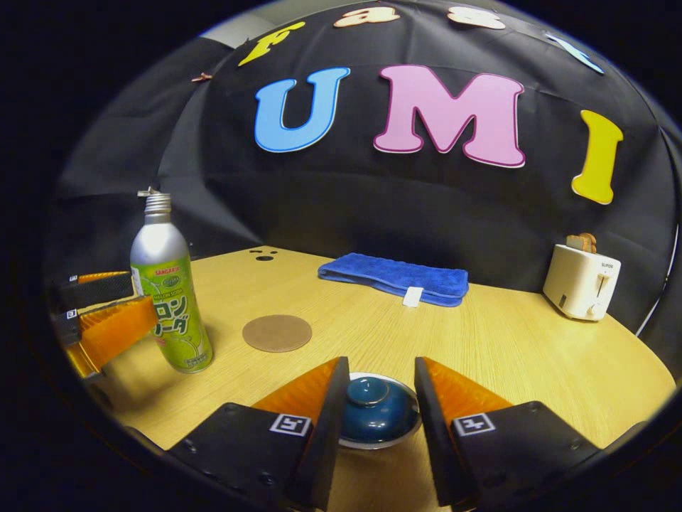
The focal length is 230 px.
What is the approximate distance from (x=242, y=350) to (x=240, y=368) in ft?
0.12

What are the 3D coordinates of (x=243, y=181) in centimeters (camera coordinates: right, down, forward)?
(-37.3, -30.7, 74.9)

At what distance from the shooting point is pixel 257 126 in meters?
0.62

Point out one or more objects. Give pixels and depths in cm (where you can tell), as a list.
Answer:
- wooden table (509, 355): 22.3 cm
- round coaster (277, 332): 29.2 cm
- teacup (381, 441)
- toaster (583, 281)
- blue towel (395, 276): 53.1 cm

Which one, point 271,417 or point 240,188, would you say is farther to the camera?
point 240,188

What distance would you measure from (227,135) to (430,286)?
0.93 m

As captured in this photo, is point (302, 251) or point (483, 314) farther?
point (302, 251)

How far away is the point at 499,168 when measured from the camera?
40.5 cm

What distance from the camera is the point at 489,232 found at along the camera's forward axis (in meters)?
0.48

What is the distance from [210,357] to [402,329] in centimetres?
27.3

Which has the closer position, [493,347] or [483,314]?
[493,347]

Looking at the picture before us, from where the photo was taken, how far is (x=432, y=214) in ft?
1.75

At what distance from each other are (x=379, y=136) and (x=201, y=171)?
2.602 feet

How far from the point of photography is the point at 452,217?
514 millimetres

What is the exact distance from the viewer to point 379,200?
581mm

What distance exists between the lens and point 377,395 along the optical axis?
10.8 cm

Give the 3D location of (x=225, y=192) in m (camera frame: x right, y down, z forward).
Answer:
(-0.484, -0.290, 0.815)

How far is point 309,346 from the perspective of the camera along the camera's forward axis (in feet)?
0.89
